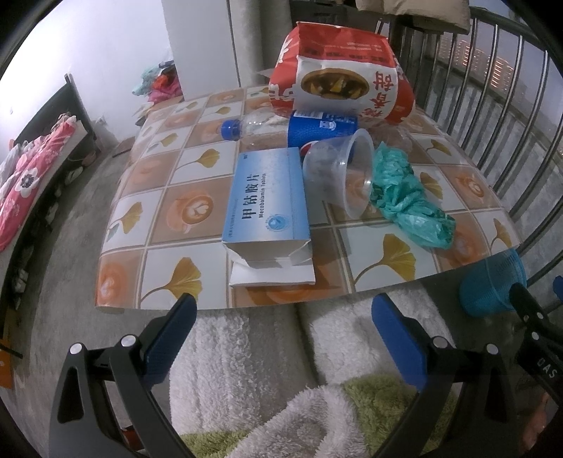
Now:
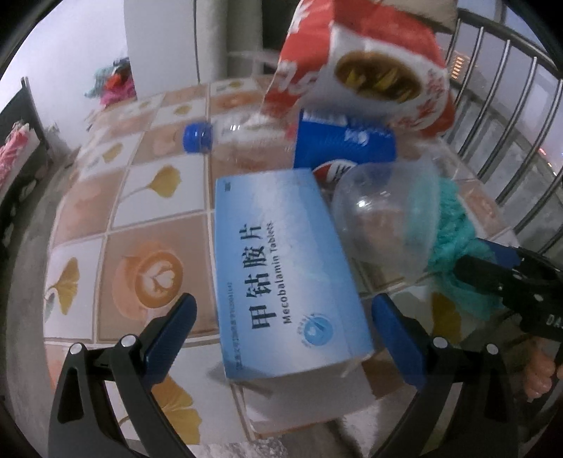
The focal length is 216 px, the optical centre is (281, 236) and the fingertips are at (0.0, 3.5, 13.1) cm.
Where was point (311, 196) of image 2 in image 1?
[293, 161]
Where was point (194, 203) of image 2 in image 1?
[227, 170]
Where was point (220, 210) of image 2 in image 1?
[239, 168]
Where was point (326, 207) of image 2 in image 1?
[300, 166]
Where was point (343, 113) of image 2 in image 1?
[320, 110]
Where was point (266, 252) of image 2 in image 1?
[258, 186]
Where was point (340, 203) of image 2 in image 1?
[306, 163]
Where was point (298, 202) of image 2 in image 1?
[284, 164]
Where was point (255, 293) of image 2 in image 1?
[247, 203]
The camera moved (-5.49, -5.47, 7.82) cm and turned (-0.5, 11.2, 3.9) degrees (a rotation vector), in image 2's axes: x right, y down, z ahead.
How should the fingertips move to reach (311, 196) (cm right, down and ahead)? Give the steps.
Match in image 1: (293, 161)
Lens distortion: small
Without the rotation = (293, 161) rotated by (0.5, -11.2, -3.9) degrees = (245, 159)
Parallax in x = 245 − 311 = -66 px
Pixels from centre = 245 − 281 = -36 px
Depth = (focal length × move right − pixels from centre × move ahead) / parallax = (216 × (-5.49) − (-36) × 7.82) / (-66) = (-1185.84 − (-281.52)) / (-66) = -904.32 / (-66) = 13.7 cm
Right of the camera = (x − centre x) × depth / focal length = (311 − 281) × 13.7 / 216 = 1.9 cm
Down from the camera = (y − centre y) × depth / focal length = (196 − 236) × 13.7 / 216 = -2.5 cm
Offset = (right, down, depth) − fingertips = (1.9, -2.5, 13.7) − (0.0, 3.5, 13.1) = (1.9, -6.0, 0.6) cm
Is that point where the fingertips would close? no
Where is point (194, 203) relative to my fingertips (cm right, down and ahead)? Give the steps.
Match in image 1: (227, 170)
Lens distortion: too large to triangulate
Depth by eye ≈ 16.8 cm
Right of the camera ≈ -7.2 cm
Down from the camera ≈ -2.7 cm
Offset = (right, down, depth) − fingertips = (-7.2, -2.7, 16.8) − (0.0, 3.5, 13.1) = (-7.2, -6.2, 3.7) cm
Is that point where the fingertips would close? no
